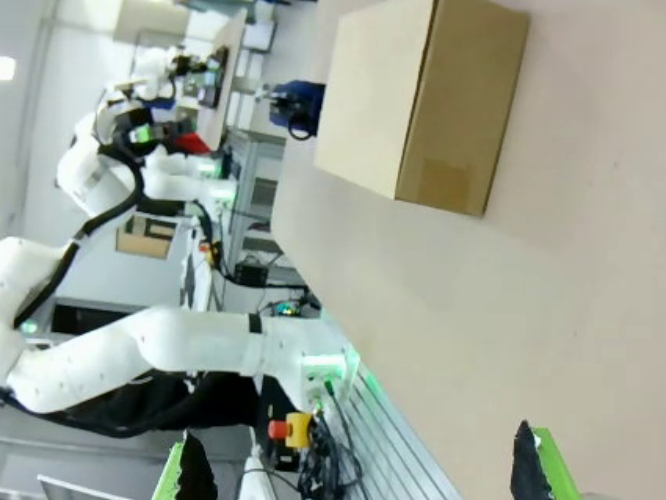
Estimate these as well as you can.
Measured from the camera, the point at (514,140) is 46 cm away.
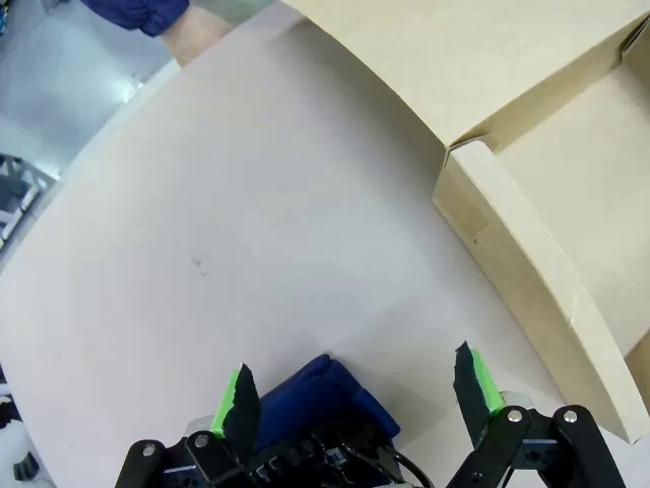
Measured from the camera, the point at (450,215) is 22 cm away.
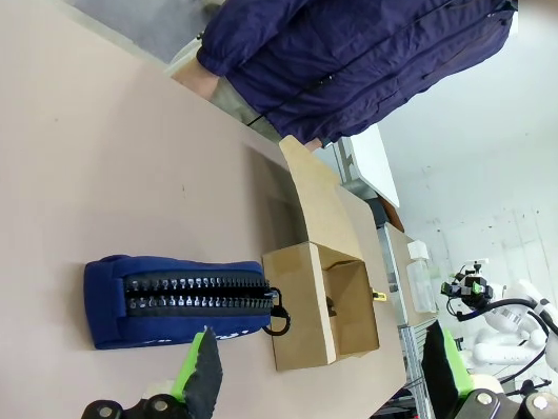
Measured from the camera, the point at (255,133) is 70 cm away.
